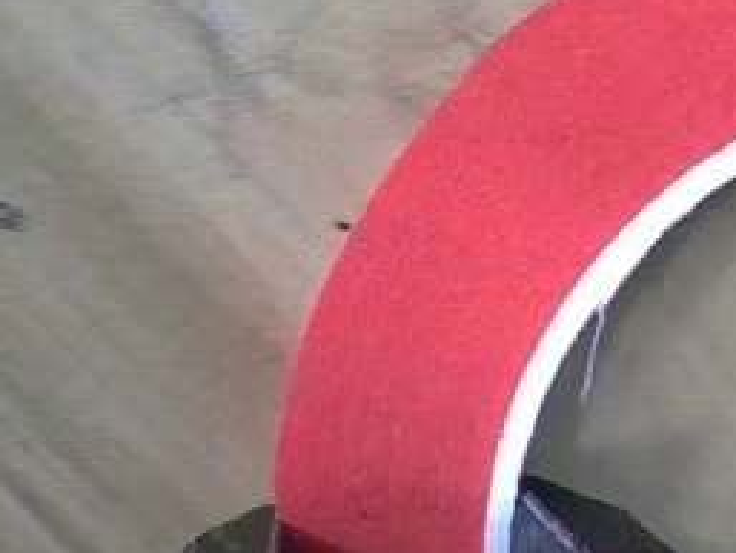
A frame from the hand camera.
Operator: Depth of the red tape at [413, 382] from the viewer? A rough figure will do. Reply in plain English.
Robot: Seen from the camera, the red tape at [413, 382] lies at a depth of 10 cm.
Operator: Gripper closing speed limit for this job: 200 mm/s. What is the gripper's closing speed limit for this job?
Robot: 200 mm/s
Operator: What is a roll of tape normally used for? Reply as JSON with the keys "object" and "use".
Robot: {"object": "roll of tape", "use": "sticking, sealing or marking things"}
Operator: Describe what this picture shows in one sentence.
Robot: A close-up shows part of a red ring, which looks like a roll of tape, on a worn, streaky wood-like surface, with dark gripper tips at the bottom edge.
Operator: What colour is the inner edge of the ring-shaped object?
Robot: The inner edge is white.
